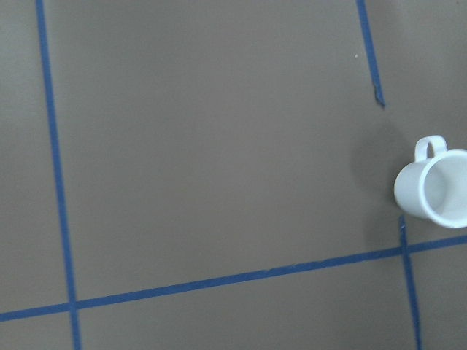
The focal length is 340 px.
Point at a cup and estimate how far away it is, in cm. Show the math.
Pixel: (430, 187)
Edges: (430, 135), (430, 219)
Apparent size = 219 - 135 = 84 px
Real size ≈ 9.5 cm
Distance from the camera = focal length · real size / apparent size = 340 · 9.5 / 84 = 38.5 cm
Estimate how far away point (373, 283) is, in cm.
39.8
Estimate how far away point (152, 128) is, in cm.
40.9
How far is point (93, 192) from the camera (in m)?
0.405
